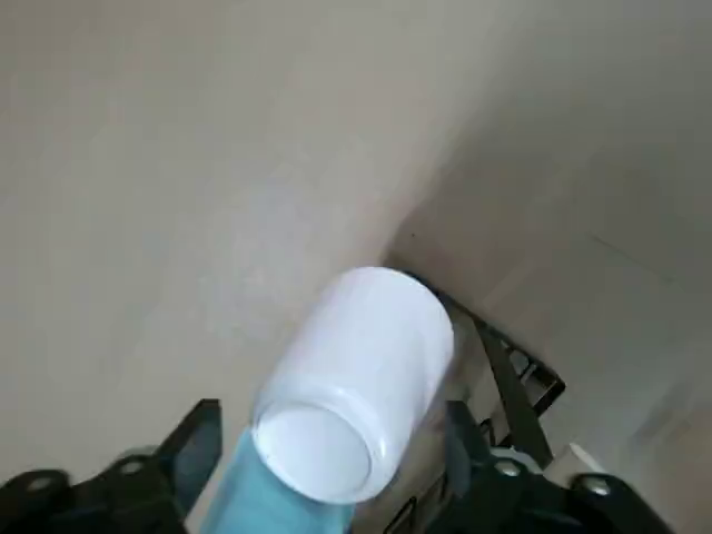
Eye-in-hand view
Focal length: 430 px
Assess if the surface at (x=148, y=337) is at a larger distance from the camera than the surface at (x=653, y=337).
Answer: Yes.
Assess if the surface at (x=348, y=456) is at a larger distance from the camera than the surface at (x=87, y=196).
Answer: No.
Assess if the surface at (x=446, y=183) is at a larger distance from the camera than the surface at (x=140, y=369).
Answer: No.
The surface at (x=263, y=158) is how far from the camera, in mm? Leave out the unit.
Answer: 298
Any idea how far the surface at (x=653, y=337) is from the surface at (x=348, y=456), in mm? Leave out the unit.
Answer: 245
